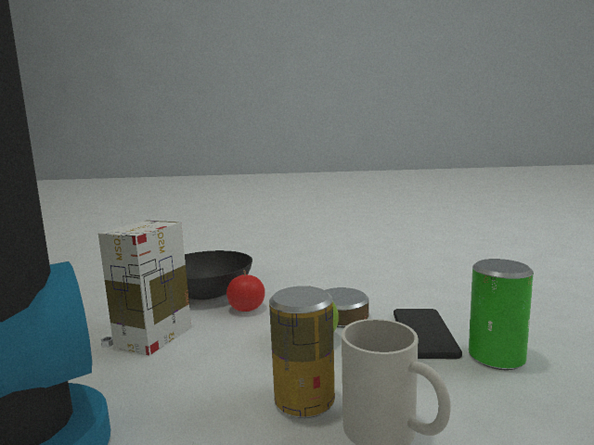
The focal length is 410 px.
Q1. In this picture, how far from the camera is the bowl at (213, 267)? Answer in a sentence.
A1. From where the picture was taken, the bowl at (213, 267) is about 33.6 inches away.

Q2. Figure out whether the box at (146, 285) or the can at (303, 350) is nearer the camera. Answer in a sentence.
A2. Of the can at (303, 350) and the box at (146, 285), the camera is closer to the can.

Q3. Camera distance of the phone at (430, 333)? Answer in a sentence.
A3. The depth of the phone at (430, 333) is 22.6 inches.

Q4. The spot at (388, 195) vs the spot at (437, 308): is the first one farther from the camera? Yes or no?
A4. Yes.

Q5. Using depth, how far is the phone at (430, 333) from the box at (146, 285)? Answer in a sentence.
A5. The distance of the phone at (430, 333) from the box at (146, 285) is about 15.5 inches.

